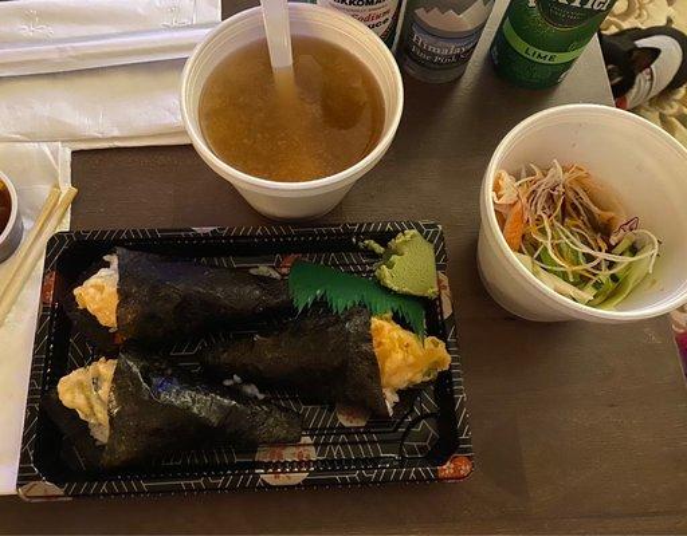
End to end, the seaweed wrapper at (169, 416) spans about 12.0 centimeters.
Along the camera's viewing axis, the seaweed wrapper at (169, 416) is 46.3 centimeters out.
Measured point to point, the black plastic tray at (324, 428) and the seaweed wrapper at (169, 416) are 7.8 centimeters apart.
The length of the green plastic sushi grass at (350, 294) is about 7.3 centimeters.
The longest visible dimension of the black plastic tray at (324, 428) is 21.8 centimeters.
